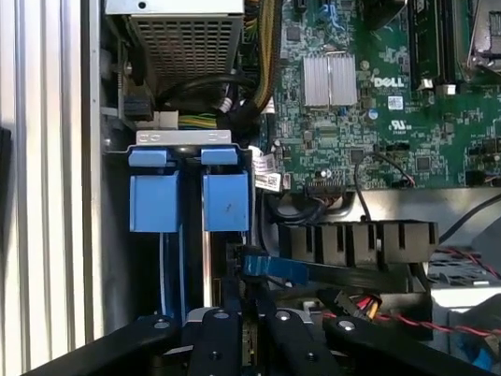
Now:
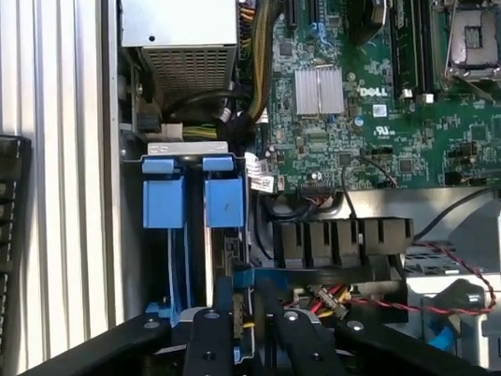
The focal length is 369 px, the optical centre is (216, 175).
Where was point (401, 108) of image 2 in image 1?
[419, 101]
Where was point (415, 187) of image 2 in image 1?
[432, 187]
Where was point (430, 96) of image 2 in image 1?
[452, 87]
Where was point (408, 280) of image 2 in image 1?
[433, 292]
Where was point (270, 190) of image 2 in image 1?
[276, 188]
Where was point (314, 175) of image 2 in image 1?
[323, 173]
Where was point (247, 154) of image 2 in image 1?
[251, 148]
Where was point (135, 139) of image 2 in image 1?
[123, 128]
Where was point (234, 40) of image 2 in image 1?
[240, 9]
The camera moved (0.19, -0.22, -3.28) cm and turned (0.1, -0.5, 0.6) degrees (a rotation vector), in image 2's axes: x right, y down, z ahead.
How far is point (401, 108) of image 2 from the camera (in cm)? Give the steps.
Same point in image 1: (419, 101)
Lens distortion: small
Without the rotation = (419, 101) rotated by (-0.1, 0.5, -0.6) degrees = (422, 99)
Disparity in x = 422 − 401 = 21 px
Pixels from centre = 422 − 216 = 206 px
Depth = (focal length × move right − pixels from centre × move ahead) / disparity = (369 × 0.19 − 206 × (-3.28)) / 21 = (70.11 − (-675.68)) / 21 = 745.79 / 21 = 35.5 cm
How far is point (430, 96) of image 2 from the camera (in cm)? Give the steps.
Same point in image 1: (452, 87)
Lens distortion: small
Without the rotation = (452, 87) rotated by (-0.1, 0.5, -0.6) degrees = (456, 85)
Disparity in x = 456 − 430 = 26 px
Pixels from centre = 456 − 216 = 240 px
Depth = (focal length × move right − pixels from centre × move ahead) / disparity = (369 × 0.19 − 240 × (-3.28)) / 26 = (70.11 − (-787.2)) / 26 = 857.31 / 26 = 33.0 cm
